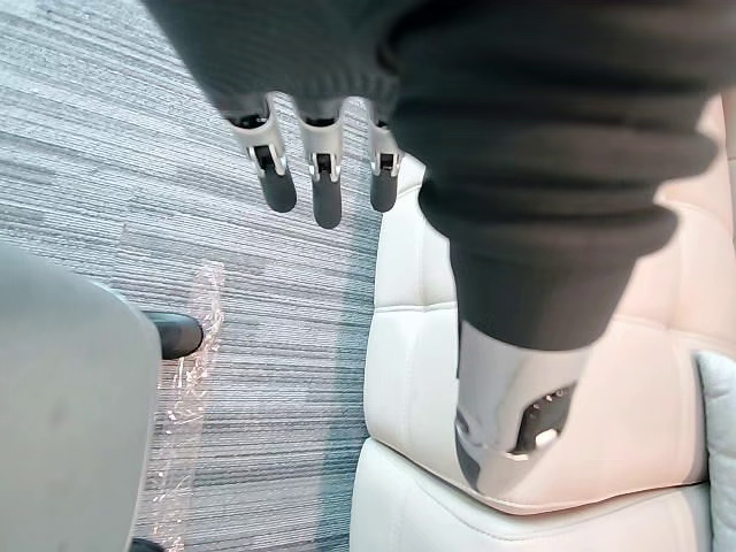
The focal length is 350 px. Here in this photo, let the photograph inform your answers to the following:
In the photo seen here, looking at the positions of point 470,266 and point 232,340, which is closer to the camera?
point 470,266

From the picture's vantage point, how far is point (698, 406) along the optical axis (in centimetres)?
47.5

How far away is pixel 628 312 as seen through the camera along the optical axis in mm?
405

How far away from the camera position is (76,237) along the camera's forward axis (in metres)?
0.498

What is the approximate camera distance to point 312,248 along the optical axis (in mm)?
659

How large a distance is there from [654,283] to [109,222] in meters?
0.760

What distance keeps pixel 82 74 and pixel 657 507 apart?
3.238 ft

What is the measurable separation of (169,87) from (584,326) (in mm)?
724

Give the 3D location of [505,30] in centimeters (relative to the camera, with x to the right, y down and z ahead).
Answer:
(1.7, -3.4, 4.6)

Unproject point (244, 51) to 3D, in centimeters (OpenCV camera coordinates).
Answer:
(-2.5, -4.4, 6.6)

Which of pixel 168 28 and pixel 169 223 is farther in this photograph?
pixel 169 223

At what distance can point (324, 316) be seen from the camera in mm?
655

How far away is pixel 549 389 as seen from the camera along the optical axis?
0.073m

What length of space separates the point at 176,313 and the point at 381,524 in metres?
0.425

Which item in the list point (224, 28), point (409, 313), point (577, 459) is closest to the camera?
point (224, 28)

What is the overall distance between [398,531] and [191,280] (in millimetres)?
469

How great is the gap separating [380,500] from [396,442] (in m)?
0.087

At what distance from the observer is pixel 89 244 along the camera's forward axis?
0.504m

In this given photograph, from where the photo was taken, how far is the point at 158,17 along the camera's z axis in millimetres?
63

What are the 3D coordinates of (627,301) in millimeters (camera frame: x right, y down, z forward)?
(290, 19, 405)

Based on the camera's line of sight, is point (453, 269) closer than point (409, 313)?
Yes

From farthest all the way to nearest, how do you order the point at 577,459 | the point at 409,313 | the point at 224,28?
the point at 409,313 > the point at 577,459 > the point at 224,28

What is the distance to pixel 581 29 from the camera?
1.70 inches
